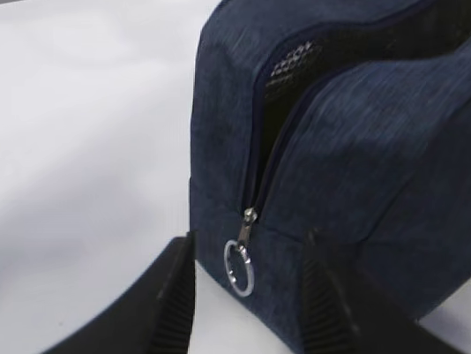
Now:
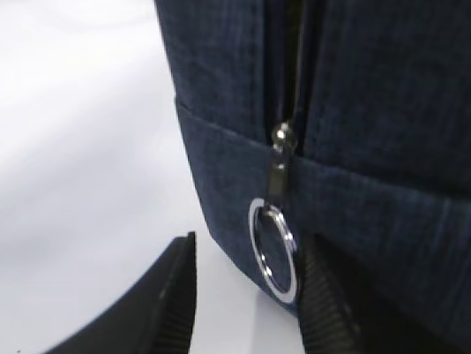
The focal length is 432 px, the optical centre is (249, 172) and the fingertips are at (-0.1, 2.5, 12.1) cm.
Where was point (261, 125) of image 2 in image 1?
[239, 206]
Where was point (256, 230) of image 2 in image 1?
[228, 256]
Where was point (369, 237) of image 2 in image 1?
[286, 265]
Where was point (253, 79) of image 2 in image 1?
[239, 185]
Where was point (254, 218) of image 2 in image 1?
[228, 250]
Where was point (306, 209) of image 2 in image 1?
[257, 248]
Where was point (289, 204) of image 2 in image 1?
[249, 245]
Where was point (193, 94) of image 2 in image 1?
[203, 183]
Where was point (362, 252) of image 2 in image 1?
[282, 272]
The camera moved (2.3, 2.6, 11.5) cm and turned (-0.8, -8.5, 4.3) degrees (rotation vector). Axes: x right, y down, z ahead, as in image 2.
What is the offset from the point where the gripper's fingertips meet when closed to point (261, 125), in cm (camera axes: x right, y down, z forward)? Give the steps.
In image 1: (239, 206)
Lens distortion: small
With the camera's turn undone = (239, 206) rotated by (0.8, 8.5, -4.3) degrees = (306, 198)
Parallax in y = 198 − 125 = 73 px
Pixels from centre = 198 − 172 = 26 px
Depth = (focal length × move down − pixels from centre × move ahead) ÷ parallax = (432 × 2.6 − 26 × 11.5) ÷ 73 = (1123.2 − 299) ÷ 73 = 824.2 ÷ 73 = 11.3 cm
Right of the camera = (x − centre x) × depth ÷ focal length = (261 − 249) × 11.3 ÷ 432 = 0.3 cm
Down from the camera = (y − centre y) × depth ÷ focal length = (125 − 172) × 11.3 ÷ 432 = -1.2 cm
Offset = (right, down, depth) − fingertips = (0.3, -1.2, 11.3) − (-0.1, 2.5, 12.1) = (0.4, -3.7, -0.8) cm
Would closing now pinch that exact spot? no
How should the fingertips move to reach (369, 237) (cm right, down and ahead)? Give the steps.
In image 1: (286, 265)
Lens distortion: small, but there's too little parallax to triangulate reliably
Depth ≈ 10.9 cm
Right of the camera = (x − centre x) × depth ÷ focal length = (369 − 249) × 10.9 ÷ 432 = 3.0 cm
Down from the camera = (y − centre y) × depth ÷ focal length = (237 − 172) × 10.9 ÷ 432 = 1.6 cm
Offset = (right, down, depth) − fingertips = (3.0, 1.6, 10.9) − (-0.1, 2.5, 12.1) = (3.1, -0.9, -1.2) cm
Would closing now pinch that exact spot? maybe
